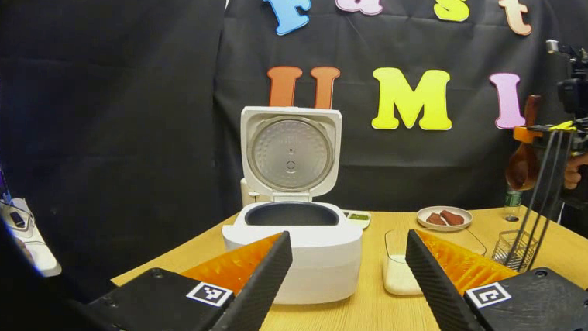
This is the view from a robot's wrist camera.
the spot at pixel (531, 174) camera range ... 29.2 cm
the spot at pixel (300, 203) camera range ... 57.9 cm
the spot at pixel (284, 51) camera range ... 99.4 cm
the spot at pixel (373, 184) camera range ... 97.4 cm
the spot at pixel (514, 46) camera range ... 66.3 cm
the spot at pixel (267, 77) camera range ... 102.5 cm
